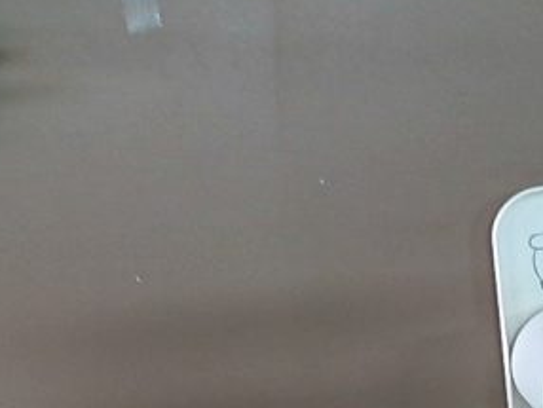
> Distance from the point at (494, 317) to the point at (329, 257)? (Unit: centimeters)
Approximately 13.3 centimeters.
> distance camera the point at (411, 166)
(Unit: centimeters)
I'd say 54.1 centimeters.
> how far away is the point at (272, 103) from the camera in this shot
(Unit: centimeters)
Its depth is about 53.6 centimeters.
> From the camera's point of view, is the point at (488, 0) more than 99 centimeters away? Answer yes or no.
no
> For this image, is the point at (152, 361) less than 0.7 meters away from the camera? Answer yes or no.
yes
